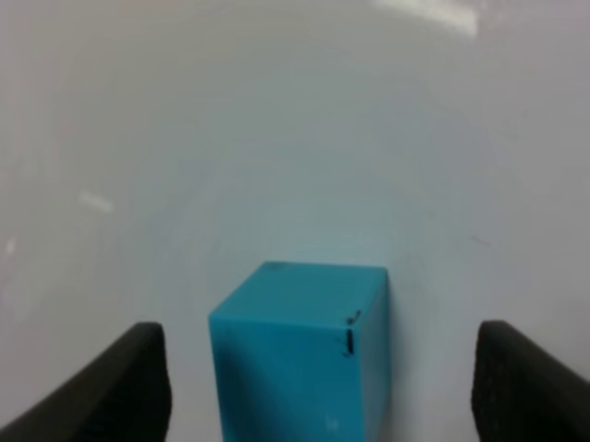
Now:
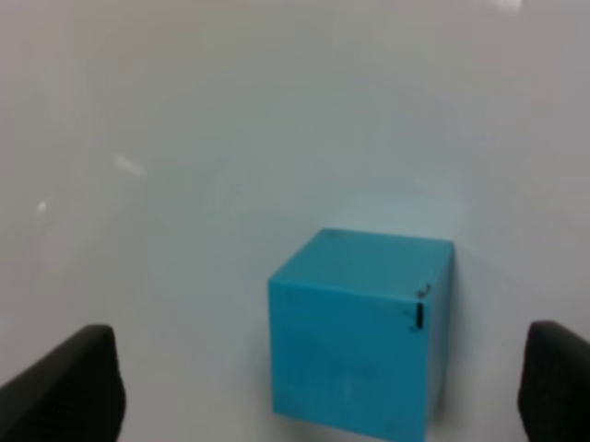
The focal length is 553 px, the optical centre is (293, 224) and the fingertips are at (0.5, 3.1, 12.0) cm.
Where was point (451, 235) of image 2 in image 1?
[384, 261]
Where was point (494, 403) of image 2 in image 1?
[435, 415]
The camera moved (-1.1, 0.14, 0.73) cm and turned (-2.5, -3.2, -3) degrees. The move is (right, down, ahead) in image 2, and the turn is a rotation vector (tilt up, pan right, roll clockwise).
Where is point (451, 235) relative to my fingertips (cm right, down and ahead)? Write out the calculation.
Match in image 1: (384, 261)
Lens distortion: small
Corrected for the turn = (384, 261) rotated by (2.5, 3.2, 3) degrees = (414, 243)
Shift in x = 414 − 451 = -37 px
Pixels from centre = 414 − 293 = 121 px
Depth = (focal length × move right − pixels from centre × move ahead) ÷ shift = (553 × (-1.1) − 121 × 0.73) ÷ (-37) = (-608.3 − 88.33) ÷ (-37) = -696.63 ÷ (-37) = 18.8 cm
Right of the camera = (x − centre x) × depth ÷ focal length = (451 − 293) × 18.8 ÷ 553 = 5.4 cm
Down from the camera = (y − centre y) × depth ÷ focal length = (235 − 224) × 18.8 ÷ 553 = 0.4 cm
From the fingertips = (right, down, depth) − fingertips = (5.4, 0.4, 18.8) − (0.5, 3.1, 12.0) = (4.9, -2.7, 6.8) cm
Would the fingertips close on that exact spot? no
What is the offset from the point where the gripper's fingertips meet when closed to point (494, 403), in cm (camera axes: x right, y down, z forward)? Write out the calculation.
Match in image 1: (435, 415)
Lens distortion: small
Corrected for the turn = (435, 415) rotated by (2.5, 3.2, 3) degrees = (456, 399)
Shift in x = 456 − 494 = -38 px
Pixels from centre = 456 − 293 = 163 px
Depth = (focal length × move right − pixels from centre × move ahead) ÷ shift = (553 × (-1.1) − 163 × 0.73) ÷ (-38) = (-608.3 − 118.99) ÷ (-38) = -727.29 ÷ (-38) = 19.1 cm
Right of the camera = (x − centre x) × depth ÷ focal length = (494 − 293) × 19.1 ÷ 553 = 6.9 cm
Down from the camera = (y − centre y) × depth ÷ focal length = (403 − 224) × 19.1 ÷ 553 = 6.2 cm
From the fingertips = (right, down, depth) − fingertips = (6.9, 6.2, 19.1) − (0.5, 3.1, 12.0) = (6.4, 3.1, 7.1) cm
Would the fingertips close on that exact spot? no
